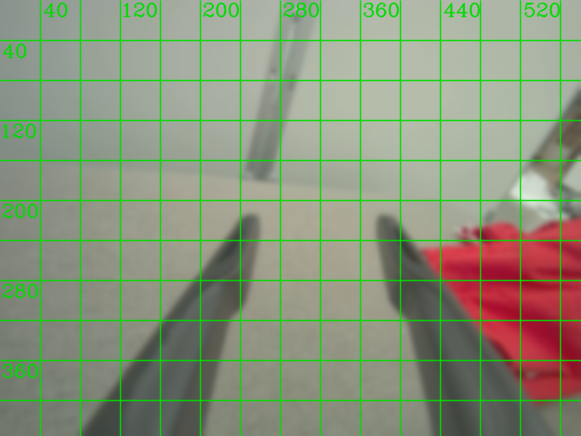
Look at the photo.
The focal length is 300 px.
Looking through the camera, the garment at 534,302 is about 29.2 centimetres away.
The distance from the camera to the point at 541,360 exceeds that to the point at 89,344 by 6.5 centimetres.
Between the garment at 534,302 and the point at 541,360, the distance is 5.9 centimetres.
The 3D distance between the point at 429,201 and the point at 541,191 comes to 249.9 centimetres.
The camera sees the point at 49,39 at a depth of 50.0 centimetres.
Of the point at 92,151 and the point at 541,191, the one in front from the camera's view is the point at 92,151.
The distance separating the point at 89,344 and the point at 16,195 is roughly 20.2 centimetres.
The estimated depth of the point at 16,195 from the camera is 29.4 centimetres.
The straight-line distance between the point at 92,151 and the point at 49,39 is 21.5 centimetres.
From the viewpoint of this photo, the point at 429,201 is 62.4 centimetres away.
